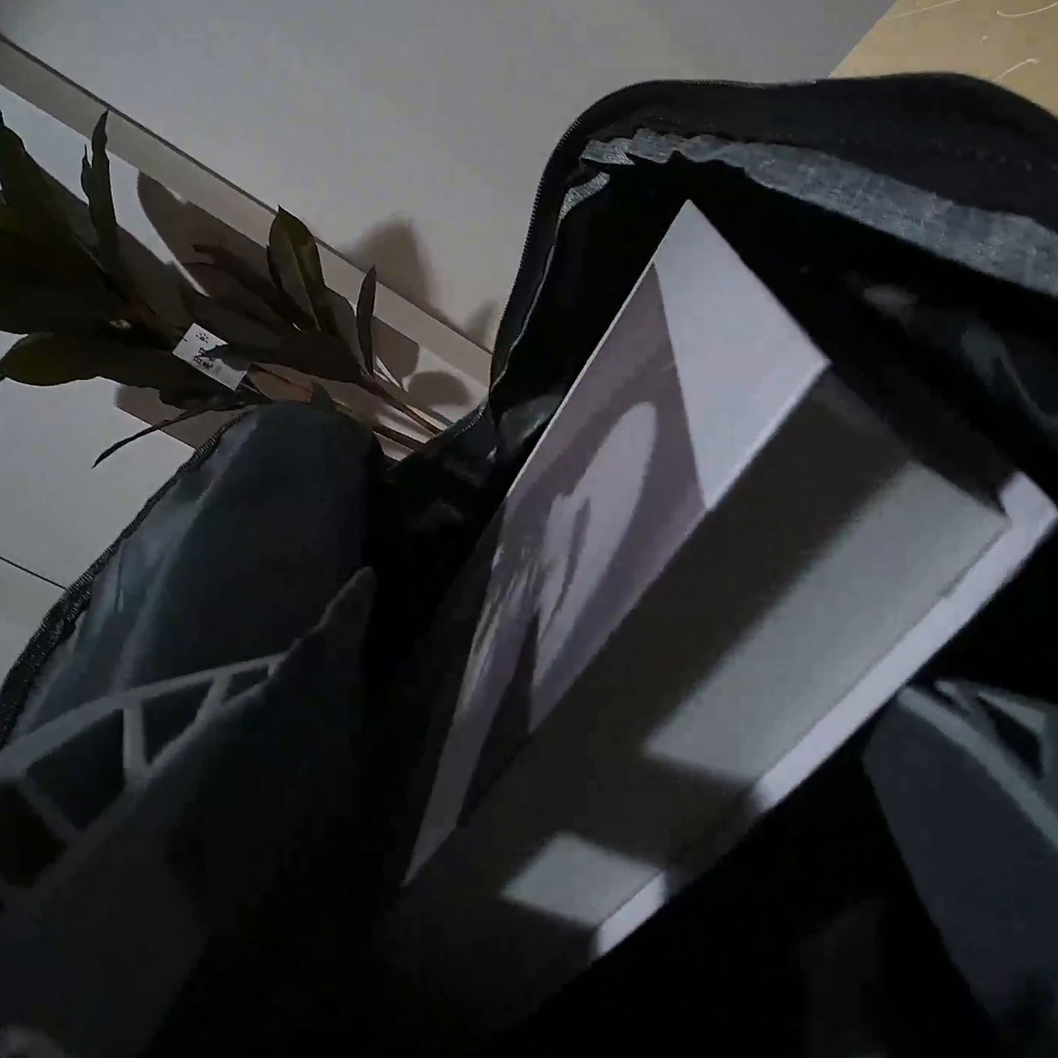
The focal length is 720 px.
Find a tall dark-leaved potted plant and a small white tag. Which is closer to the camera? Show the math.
Tall dark-leaved potted plant: pixel (34, 262), depth ≈ 105.8 cm
Small white tag: pixel (199, 344), depth ≈ 125.9 cm
Depths: 105.8 < 125.9
Answer: tall dark-leaved potted plant
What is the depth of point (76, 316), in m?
1.121
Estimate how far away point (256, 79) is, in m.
1.341
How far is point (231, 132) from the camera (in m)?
1.388
